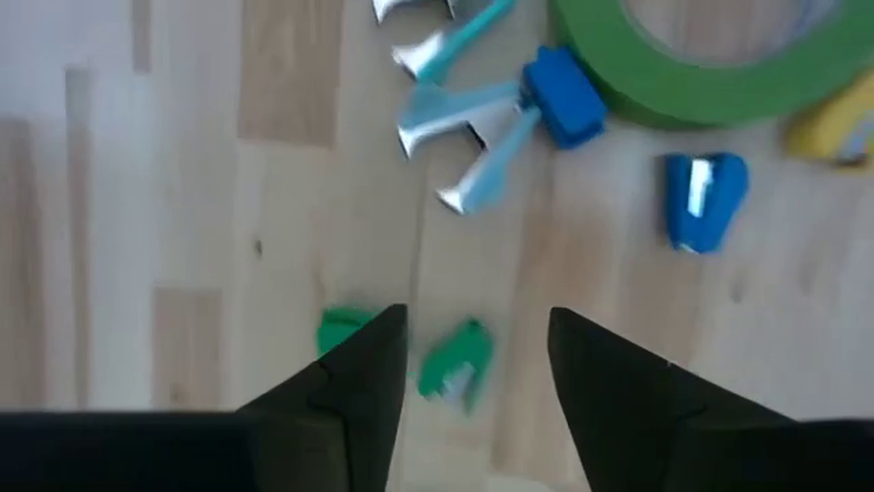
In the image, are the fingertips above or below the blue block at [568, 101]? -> below
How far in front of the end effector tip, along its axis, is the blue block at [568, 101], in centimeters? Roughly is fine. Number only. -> 8
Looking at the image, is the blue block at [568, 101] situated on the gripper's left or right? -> right
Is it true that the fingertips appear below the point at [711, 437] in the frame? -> no
